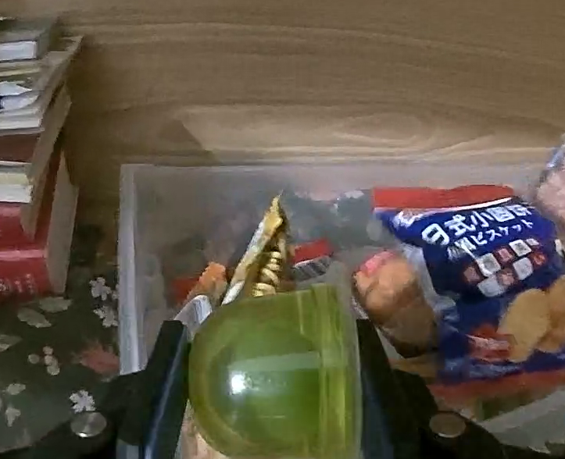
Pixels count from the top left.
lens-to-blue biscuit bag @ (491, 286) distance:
167 millimetres.
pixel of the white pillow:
No white pillow visible.
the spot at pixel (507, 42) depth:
309 millimetres.
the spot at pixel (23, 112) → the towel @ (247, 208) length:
Towel not visible.
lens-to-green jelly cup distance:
100 millimetres.
